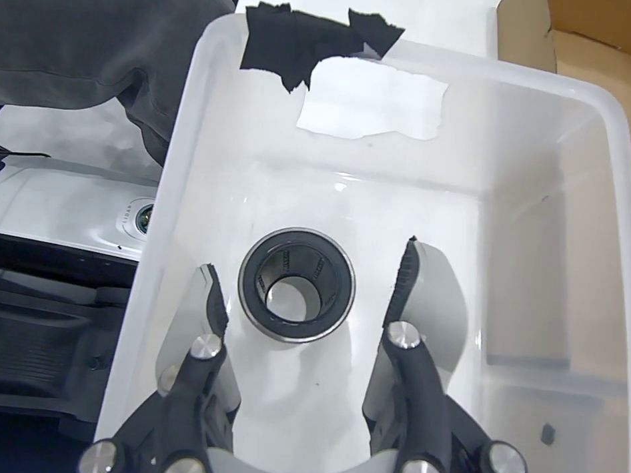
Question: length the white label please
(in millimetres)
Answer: Maybe 70 millimetres.

